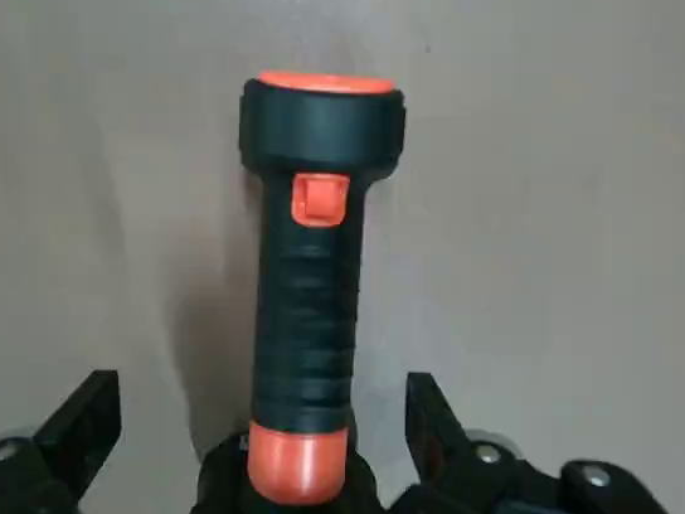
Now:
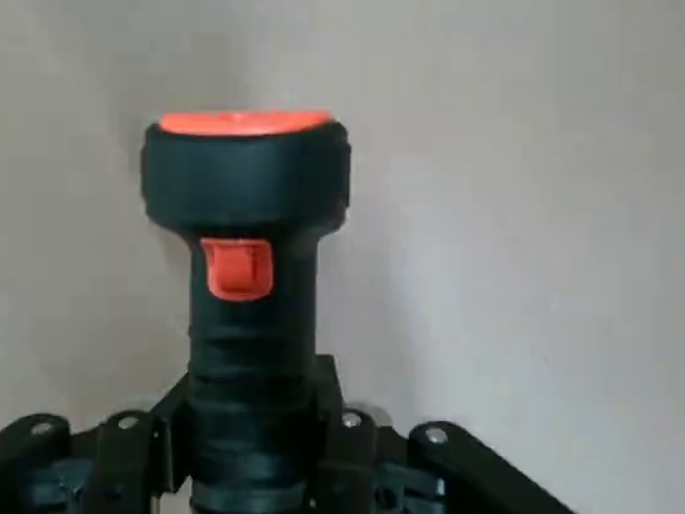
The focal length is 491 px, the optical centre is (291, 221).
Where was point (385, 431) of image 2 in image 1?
on the gripper
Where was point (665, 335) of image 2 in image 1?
out of view
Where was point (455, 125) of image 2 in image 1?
[611, 379]
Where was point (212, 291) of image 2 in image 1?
moved
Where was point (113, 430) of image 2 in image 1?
on the gripper
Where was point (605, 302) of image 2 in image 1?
out of view
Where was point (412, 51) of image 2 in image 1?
[570, 292]
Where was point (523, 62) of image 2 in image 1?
out of view
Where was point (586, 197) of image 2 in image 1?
out of view
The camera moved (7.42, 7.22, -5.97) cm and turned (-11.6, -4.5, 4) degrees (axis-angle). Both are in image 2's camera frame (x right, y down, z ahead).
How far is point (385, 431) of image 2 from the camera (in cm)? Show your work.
Same point in image 1: it moves with the camera, so can't triangulate
Estimated depth ≈ 11.3 cm
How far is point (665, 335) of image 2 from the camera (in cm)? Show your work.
Same point in image 1: out of view, so can't triangulate
Estimated depth ≈ 33.1 cm
